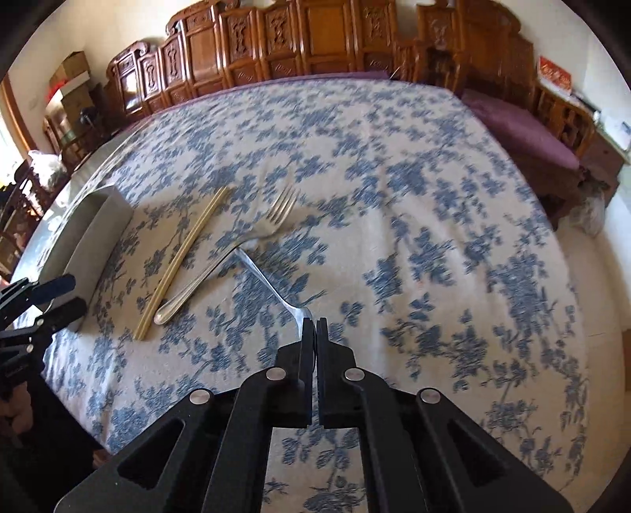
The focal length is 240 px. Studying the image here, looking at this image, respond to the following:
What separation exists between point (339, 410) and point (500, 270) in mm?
193

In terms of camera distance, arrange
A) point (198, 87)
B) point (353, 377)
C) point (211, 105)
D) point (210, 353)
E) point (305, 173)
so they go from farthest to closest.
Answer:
point (198, 87)
point (211, 105)
point (305, 173)
point (210, 353)
point (353, 377)

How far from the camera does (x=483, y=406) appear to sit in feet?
0.382

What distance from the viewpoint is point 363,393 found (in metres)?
0.069

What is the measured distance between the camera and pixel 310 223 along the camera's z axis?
0.220m

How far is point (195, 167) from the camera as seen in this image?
0.315m

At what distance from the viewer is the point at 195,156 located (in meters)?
0.336

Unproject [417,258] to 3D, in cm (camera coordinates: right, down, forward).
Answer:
(8.4, -0.6, 18.7)

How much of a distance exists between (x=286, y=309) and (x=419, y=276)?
0.348 feet

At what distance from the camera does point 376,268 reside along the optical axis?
7.35 inches

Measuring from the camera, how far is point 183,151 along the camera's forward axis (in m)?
0.359

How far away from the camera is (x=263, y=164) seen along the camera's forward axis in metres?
0.288

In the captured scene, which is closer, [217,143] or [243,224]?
[243,224]

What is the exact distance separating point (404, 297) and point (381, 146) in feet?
0.706

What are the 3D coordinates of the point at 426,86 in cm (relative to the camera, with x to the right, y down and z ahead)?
(29.9, -47.6, 46.1)

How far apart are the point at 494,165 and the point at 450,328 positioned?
0.876 feet

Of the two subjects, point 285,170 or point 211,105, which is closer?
point 285,170
